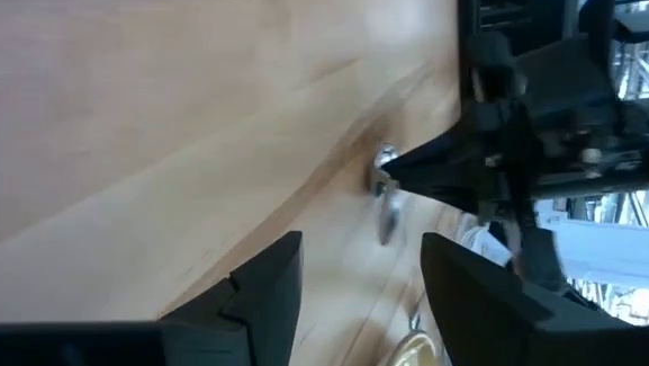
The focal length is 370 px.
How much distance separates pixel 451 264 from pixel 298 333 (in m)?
0.15

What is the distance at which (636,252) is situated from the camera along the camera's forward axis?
3110mm

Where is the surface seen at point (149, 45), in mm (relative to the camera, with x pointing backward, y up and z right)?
(-127, 48, -61)

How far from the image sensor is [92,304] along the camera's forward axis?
114 mm

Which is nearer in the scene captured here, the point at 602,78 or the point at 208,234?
the point at 208,234

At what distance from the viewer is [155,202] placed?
132mm

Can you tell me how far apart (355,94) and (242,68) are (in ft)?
0.39

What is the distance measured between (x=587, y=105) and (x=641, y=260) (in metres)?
3.97

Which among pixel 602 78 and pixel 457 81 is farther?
pixel 457 81

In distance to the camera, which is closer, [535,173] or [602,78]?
[602,78]

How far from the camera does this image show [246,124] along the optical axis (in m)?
0.17

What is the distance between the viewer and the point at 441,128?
18.30 inches

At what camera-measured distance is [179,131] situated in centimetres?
13.9

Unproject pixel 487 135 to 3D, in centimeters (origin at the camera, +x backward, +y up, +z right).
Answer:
(-23.7, 3.1, 10.7)

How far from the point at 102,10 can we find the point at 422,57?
0.34m

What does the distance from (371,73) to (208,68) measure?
16.8cm

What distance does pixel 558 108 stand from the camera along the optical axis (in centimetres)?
18.5

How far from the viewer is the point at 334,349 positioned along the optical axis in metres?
0.25

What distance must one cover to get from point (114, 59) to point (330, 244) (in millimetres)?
165

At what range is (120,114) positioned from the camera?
0.12 m

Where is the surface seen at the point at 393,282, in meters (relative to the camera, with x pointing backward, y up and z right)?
(-0.347, -0.095, 0.066)

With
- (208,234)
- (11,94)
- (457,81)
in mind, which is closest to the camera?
(11,94)

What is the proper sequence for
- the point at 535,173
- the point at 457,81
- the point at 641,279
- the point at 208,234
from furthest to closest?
1. the point at 641,279
2. the point at 457,81
3. the point at 535,173
4. the point at 208,234
